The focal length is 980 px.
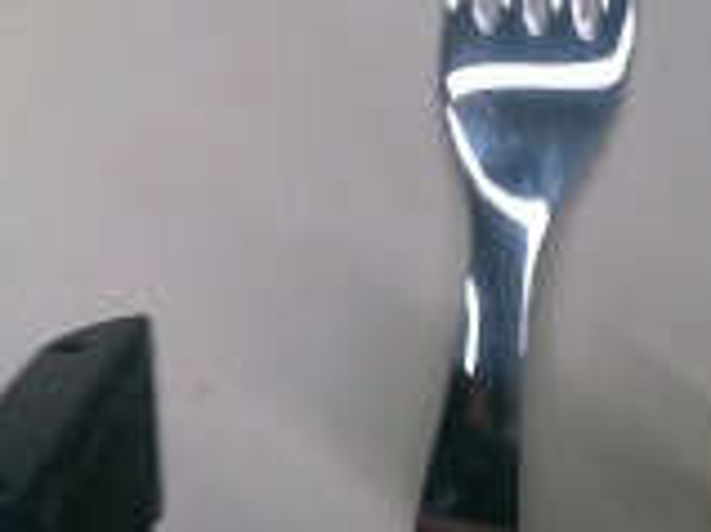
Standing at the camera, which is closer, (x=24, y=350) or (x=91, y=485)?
(x=91, y=485)

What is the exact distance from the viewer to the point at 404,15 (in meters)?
0.137

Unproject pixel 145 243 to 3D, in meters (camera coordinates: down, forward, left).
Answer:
(-0.003, 0.144, 0.031)

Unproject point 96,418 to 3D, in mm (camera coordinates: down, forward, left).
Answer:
(13, 79, 21)

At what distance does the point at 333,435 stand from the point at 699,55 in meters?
0.070

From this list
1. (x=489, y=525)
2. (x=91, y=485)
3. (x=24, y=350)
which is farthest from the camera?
(x=24, y=350)

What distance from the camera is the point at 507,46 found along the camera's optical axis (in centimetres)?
13.3

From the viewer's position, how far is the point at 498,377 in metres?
0.129

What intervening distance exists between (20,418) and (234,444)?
64mm

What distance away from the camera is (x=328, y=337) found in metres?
0.136

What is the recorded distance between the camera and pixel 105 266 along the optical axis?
0.145 metres

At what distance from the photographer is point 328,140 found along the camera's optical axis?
0.453 feet

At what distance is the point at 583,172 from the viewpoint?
12.9cm

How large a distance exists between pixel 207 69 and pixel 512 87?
0.044m

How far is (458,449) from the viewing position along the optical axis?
0.129 m

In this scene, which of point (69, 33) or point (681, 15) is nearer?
point (681, 15)

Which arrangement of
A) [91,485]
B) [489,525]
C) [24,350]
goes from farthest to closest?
[24,350]
[489,525]
[91,485]

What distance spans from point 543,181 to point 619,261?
0.57 inches

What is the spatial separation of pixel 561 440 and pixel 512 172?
3.6 centimetres

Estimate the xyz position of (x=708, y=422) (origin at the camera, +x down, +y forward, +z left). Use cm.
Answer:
(2.0, 12.3, -4.5)

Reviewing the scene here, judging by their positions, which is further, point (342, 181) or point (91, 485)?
point (342, 181)

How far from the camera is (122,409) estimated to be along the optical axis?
0.274 ft

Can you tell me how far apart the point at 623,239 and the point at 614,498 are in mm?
34
